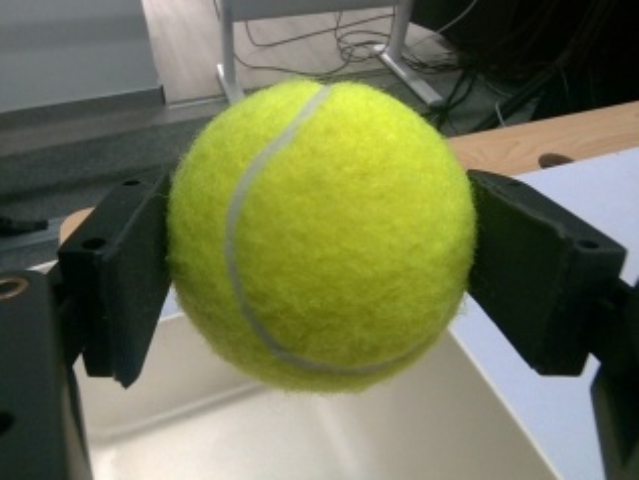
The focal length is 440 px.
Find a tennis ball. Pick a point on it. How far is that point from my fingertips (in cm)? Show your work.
Where the fingertips would meet: pixel (307, 219), depth ~ 10.8 cm
Tennis ball: pixel (321, 214), depth ~ 8.4 cm
Ahead = object depth - fingertip depth = 8.4 - 10.8 = -2.4 cm
Right of the fingertips ~ 0.2 cm
Down from the fingertips ~ 0.0 cm
Distance = sqrt(ahead**2 + right**2 + down**2) = sqrt((-2.4)**2 + 0.2**2 + 0.0**2) = 2.4 cm
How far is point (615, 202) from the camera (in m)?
0.442
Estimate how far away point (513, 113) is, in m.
1.511
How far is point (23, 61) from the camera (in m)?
1.417
